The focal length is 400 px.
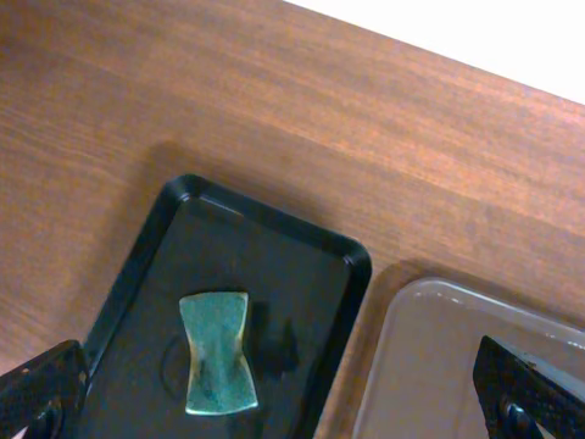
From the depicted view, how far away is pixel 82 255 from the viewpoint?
351 millimetres

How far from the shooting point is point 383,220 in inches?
15.14

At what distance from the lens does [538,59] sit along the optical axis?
40.2 centimetres

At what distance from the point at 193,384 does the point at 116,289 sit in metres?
0.10

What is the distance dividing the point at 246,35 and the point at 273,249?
0.766 feet

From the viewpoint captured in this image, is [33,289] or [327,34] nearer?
[33,289]

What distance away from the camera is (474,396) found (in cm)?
35.1

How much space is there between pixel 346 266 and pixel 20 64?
0.38 metres

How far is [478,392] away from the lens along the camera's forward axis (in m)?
0.10

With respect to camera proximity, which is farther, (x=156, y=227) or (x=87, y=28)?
(x=87, y=28)

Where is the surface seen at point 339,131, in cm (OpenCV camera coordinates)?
(4.8, -9.0, 40.4)

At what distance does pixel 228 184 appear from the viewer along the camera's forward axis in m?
0.38

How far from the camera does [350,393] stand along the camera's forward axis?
342 mm

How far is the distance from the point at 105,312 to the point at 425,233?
295 mm

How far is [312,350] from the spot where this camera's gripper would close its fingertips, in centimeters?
26.6

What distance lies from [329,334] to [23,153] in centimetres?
33.4

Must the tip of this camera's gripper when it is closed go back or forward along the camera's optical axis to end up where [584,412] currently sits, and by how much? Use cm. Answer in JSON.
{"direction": "back", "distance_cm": 3.0}

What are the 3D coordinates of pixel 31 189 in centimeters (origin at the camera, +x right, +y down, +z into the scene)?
(-24.4, -2.8, 36.1)

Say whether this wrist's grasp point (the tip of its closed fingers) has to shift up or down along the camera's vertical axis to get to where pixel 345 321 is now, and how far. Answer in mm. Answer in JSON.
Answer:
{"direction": "down", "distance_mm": 57}

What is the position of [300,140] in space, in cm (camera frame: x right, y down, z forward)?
(0.8, -7.9, 39.8)

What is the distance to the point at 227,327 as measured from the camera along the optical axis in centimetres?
31.6

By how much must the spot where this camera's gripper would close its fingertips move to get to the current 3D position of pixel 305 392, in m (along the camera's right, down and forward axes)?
(0.014, 0.114, 0.243)

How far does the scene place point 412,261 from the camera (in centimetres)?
37.7

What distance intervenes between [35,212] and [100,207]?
2.29 inches
